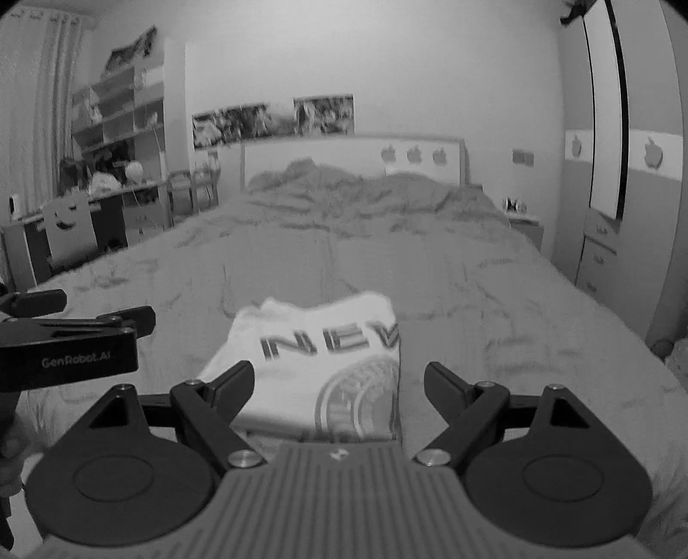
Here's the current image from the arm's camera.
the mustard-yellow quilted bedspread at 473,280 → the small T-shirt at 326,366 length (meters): 0.47
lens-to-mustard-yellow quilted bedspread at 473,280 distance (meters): 0.68
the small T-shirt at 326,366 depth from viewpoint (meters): 0.35
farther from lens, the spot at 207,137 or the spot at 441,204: spot at 207,137
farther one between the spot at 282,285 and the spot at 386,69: spot at 386,69
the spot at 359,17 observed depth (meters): 1.64
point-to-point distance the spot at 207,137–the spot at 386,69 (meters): 1.42
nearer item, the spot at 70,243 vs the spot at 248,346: spot at 248,346
